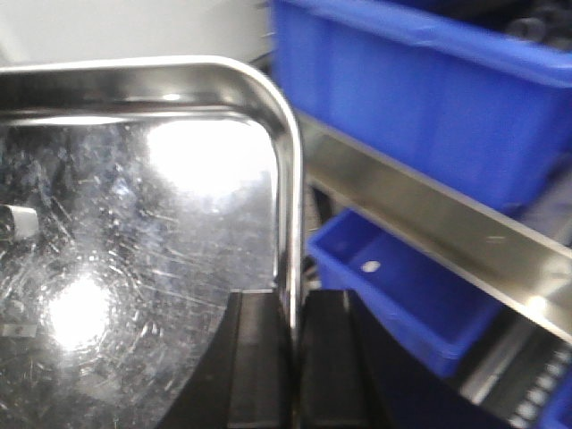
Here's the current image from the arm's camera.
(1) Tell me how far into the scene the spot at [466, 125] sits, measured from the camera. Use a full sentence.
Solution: The depth of the spot at [466, 125] is 15.7 inches.
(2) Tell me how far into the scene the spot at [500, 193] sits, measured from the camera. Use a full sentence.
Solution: The depth of the spot at [500, 193] is 16.0 inches.
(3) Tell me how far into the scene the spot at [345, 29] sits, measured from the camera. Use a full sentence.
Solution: The depth of the spot at [345, 29] is 17.7 inches.
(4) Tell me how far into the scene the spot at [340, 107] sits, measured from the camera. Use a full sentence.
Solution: The depth of the spot at [340, 107] is 18.2 inches.
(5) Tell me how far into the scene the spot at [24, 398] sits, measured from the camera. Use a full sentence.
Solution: The depth of the spot at [24, 398] is 6.7 inches.
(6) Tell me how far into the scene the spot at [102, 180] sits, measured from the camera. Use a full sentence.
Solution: The depth of the spot at [102, 180] is 7.2 inches.
